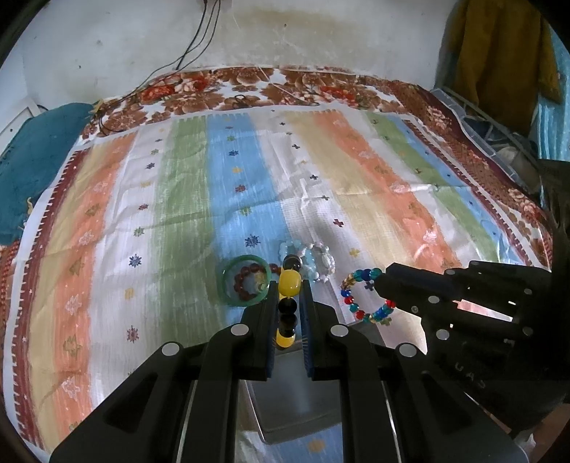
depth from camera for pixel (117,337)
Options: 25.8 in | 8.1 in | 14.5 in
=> 8.1 in
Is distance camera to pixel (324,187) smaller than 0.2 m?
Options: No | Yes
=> No
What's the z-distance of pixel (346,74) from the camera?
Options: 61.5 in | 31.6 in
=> 31.6 in
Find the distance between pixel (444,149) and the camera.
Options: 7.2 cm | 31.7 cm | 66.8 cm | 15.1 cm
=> 66.8 cm
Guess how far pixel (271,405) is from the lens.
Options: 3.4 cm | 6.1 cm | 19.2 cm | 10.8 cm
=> 19.2 cm
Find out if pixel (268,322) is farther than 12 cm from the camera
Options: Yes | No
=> No
